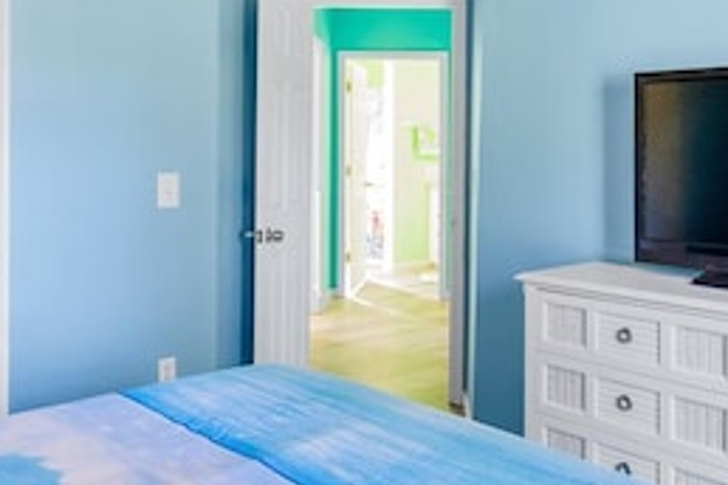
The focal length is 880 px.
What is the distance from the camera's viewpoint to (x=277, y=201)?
12.1ft

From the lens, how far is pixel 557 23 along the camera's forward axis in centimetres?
342

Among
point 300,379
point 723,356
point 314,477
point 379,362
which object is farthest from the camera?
point 379,362

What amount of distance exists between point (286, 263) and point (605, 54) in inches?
62.0

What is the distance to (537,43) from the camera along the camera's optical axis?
3.48m

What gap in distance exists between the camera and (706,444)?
254 centimetres

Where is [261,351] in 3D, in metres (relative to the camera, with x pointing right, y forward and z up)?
(-0.42, 3.65, -0.44)

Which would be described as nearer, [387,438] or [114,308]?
[387,438]

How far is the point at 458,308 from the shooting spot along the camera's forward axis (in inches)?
170

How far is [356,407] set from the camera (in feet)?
6.02

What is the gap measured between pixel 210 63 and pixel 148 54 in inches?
10.1

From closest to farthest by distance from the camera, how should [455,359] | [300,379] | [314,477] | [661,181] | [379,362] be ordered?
[314,477] < [300,379] < [661,181] < [455,359] < [379,362]

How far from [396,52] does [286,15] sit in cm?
346

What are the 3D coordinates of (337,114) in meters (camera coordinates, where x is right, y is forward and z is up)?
(-0.22, 7.57, 1.11)

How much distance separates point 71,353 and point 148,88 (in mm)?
962

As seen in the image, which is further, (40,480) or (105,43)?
(105,43)

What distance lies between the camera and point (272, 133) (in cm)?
364

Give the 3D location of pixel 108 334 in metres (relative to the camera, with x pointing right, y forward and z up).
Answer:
(-0.89, 3.14, -0.32)

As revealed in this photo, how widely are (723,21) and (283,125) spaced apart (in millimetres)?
1771

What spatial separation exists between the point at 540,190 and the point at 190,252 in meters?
1.40

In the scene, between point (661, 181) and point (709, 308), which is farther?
point (661, 181)

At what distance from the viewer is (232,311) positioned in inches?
142

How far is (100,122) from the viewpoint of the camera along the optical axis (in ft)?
10.0
